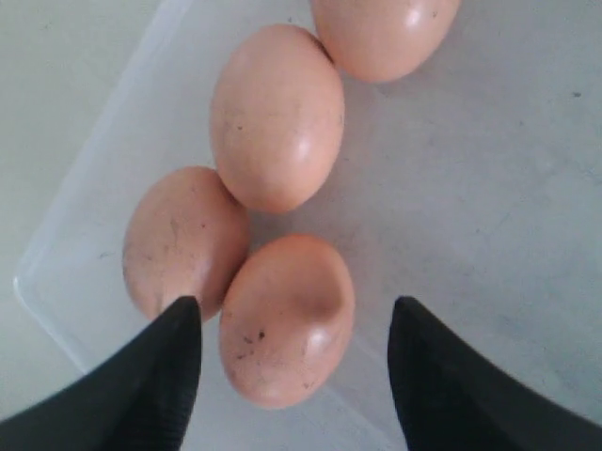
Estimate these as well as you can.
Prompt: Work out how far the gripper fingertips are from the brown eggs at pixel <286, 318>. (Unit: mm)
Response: 12 mm.

